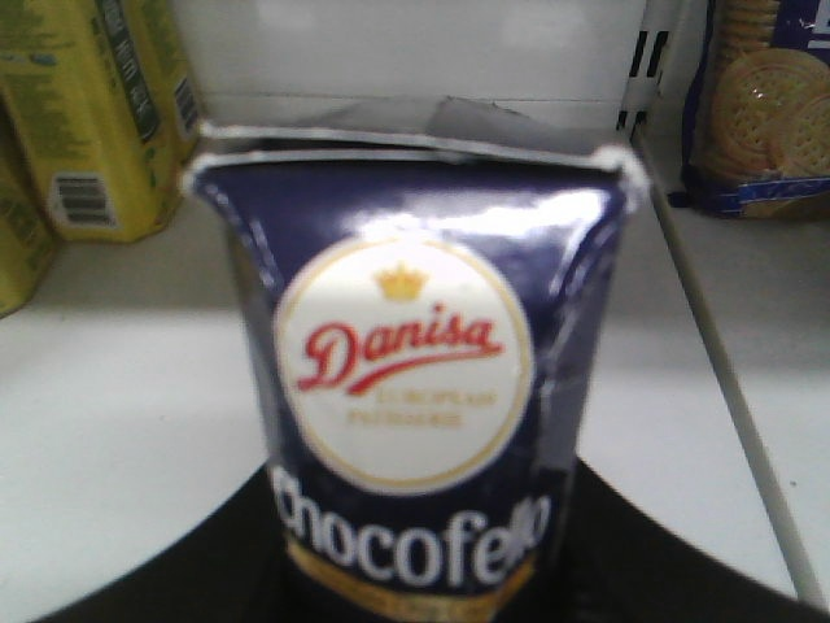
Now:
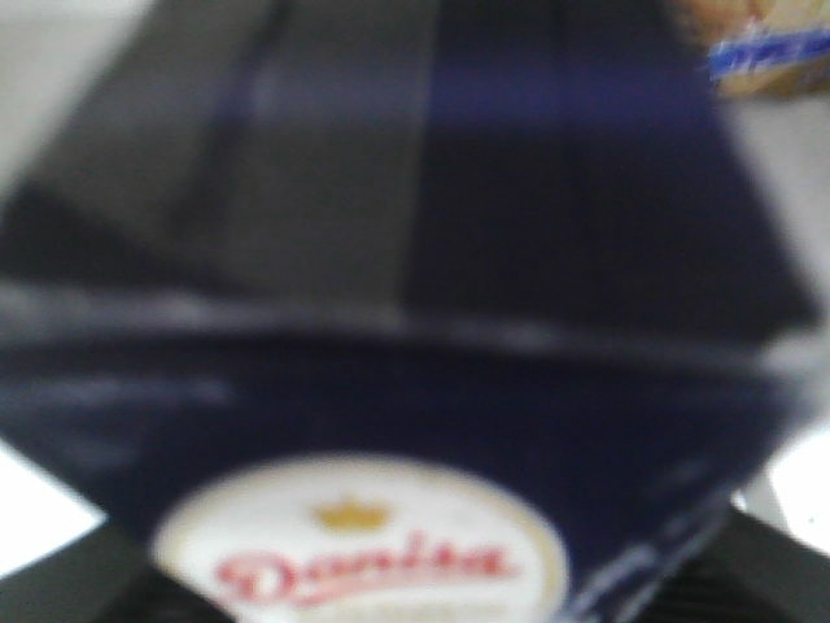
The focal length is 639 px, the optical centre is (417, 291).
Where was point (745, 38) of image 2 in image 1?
[759, 183]
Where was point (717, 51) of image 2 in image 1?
[740, 190]
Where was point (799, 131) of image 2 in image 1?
[799, 247]
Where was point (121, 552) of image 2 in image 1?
on the gripper
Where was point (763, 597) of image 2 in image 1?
on the gripper
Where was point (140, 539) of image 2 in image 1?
on the gripper
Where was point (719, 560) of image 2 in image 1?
on the gripper
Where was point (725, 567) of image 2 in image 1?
on the gripper
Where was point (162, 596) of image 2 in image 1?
on the gripper
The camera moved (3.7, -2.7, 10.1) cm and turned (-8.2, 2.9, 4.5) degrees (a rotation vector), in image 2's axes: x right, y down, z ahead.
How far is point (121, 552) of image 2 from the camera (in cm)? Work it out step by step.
Same point in image 1: it moves with the camera, so can't triangulate
Depth ≈ 7.2 cm
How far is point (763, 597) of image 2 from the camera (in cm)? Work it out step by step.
Same point in image 1: it moves with the camera, so can't triangulate
Depth ≈ 6.4 cm
